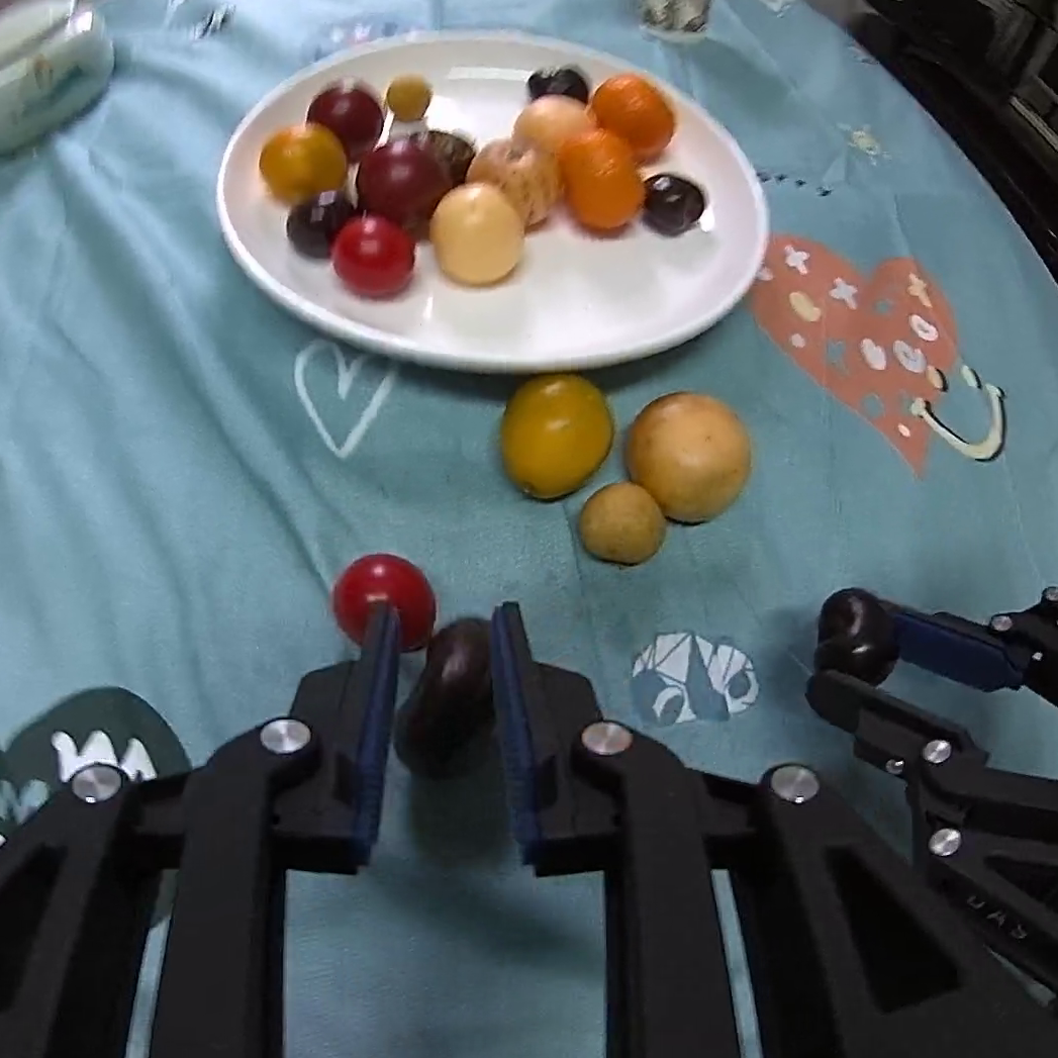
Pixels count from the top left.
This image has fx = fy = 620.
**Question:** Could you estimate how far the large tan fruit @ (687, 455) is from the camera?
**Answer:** ~7.7 in

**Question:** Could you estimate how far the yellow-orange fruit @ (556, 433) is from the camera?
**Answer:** ~7.7 in

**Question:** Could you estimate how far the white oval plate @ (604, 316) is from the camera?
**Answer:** ~9.6 in

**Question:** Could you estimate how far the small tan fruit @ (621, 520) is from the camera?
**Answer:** ~7.6 in

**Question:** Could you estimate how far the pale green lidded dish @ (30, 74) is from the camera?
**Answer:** ~11.1 in

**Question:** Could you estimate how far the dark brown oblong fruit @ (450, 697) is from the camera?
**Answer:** ~5.6 in

